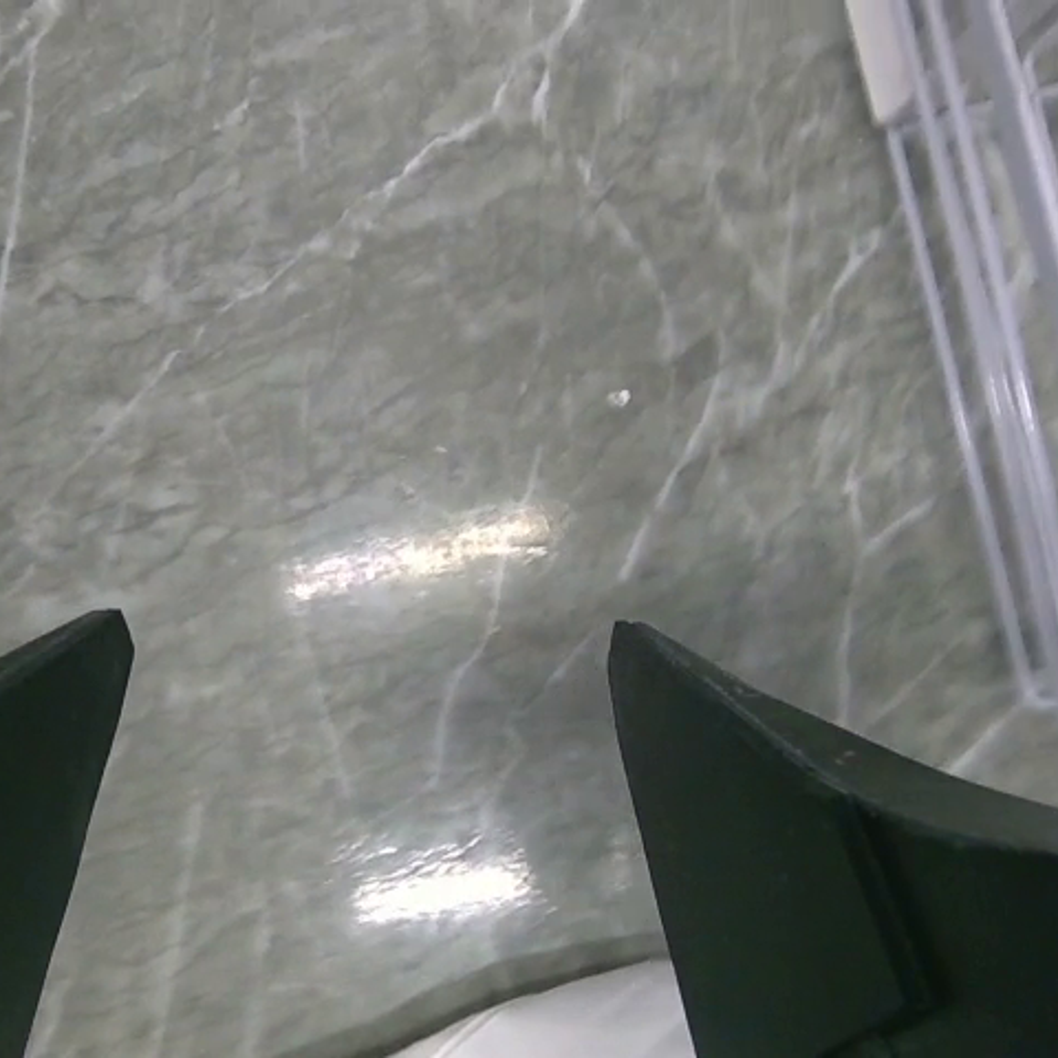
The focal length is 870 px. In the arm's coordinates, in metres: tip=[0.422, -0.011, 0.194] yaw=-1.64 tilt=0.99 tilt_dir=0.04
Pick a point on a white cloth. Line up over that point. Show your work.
White cloth: pixel (627, 1012)
Where the gripper would land: (464, 629)
Gap right in the image ≈ 0.057 m
Gap up in the image ≈ -0.125 m
Image right, in the arm's axes = (cos(yaw), sin(yaw)) = (cos(-1.64), sin(-1.64)) = (-0.069, -0.998)
Image up, in the arm's axes = (-sin(yaw), cos(yaw)) = (0.998, -0.069)
Move = gap right · image right + gap up · image up = 0.057 · (-0.069, -0.998) + (-0.125) · (0.998, -0.069) = (-0.129, -0.048) m
New position = tip + move = (0.422, -0.011) + (-0.129, -0.048) = (0.293, -0.059) m
Distance to move = √((-0.129)² + (-0.048)²) = 0.138 m
Lined up already (within 0.02 m)? 0.138 ≥ 0.02, so no
